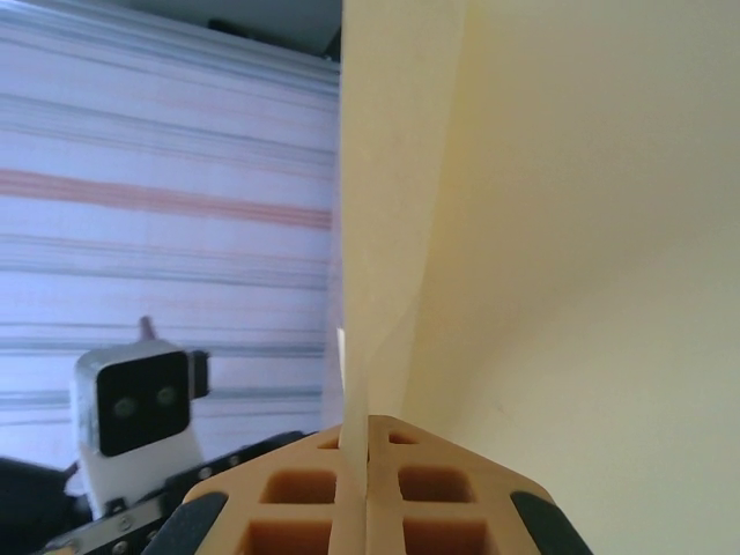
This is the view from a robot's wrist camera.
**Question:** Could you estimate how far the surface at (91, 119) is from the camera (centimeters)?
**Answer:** ~64.5 centimeters

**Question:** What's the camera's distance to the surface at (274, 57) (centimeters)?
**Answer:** ~72.6 centimeters

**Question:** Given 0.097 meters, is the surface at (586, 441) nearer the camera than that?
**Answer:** no

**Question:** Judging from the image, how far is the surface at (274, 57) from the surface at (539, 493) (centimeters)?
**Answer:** ~78.3 centimeters

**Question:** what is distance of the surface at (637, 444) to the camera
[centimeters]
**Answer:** ~21.7 centimeters

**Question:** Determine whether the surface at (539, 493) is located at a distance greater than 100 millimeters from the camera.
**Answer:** no

